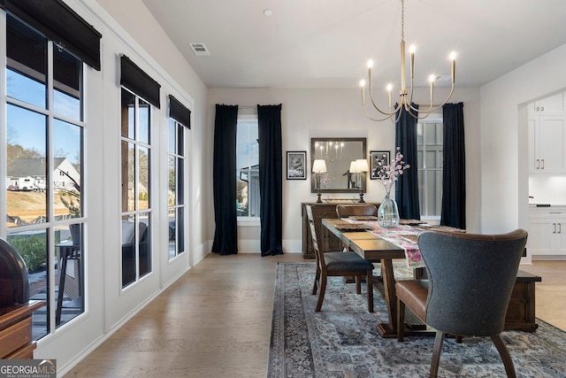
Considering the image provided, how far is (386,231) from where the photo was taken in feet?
7.98

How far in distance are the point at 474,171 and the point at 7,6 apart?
6120mm

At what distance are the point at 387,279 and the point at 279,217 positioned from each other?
9.83 feet

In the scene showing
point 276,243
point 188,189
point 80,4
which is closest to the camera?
point 80,4

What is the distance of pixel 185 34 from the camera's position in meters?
3.27

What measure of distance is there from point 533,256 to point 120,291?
594cm

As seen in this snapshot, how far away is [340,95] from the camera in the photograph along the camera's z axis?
5062 mm

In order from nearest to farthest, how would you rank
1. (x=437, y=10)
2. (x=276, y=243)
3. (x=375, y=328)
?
(x=375, y=328)
(x=437, y=10)
(x=276, y=243)

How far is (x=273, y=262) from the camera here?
14.5 feet

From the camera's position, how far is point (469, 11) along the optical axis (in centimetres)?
281

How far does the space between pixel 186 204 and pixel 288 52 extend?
2.57 m

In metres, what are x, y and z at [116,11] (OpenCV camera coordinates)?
(-1.37, -1.45, 2.26)

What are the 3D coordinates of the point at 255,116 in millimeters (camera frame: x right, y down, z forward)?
(-517, -1347, 5105)

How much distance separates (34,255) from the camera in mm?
1579

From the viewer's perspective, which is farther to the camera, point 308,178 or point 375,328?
point 308,178

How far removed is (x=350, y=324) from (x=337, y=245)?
7.40 feet

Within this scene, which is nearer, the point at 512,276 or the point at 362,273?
the point at 512,276

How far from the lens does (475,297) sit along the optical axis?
1.46m

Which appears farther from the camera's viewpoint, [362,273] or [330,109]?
[330,109]

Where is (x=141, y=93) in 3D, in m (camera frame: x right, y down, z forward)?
(-1.35, -0.91, 2.62)

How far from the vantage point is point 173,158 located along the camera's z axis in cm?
367

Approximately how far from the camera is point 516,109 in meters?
4.28

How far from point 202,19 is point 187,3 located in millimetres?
266
